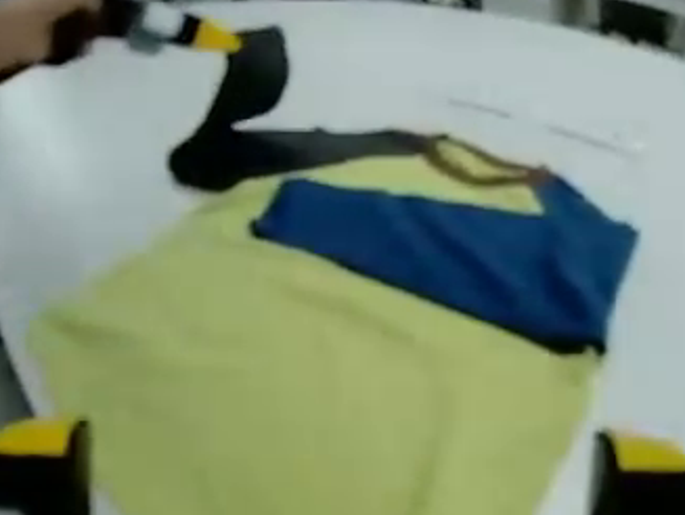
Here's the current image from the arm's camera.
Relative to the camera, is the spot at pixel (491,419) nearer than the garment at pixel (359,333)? yes
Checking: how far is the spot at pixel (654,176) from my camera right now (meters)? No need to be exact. ~0.39 meters
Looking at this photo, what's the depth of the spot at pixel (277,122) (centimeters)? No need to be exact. ~54 centimeters
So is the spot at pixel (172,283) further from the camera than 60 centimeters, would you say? no
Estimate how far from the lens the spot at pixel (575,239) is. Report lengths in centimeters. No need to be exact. ~32 centimeters
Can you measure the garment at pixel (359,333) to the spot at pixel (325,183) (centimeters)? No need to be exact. ~17 centimeters
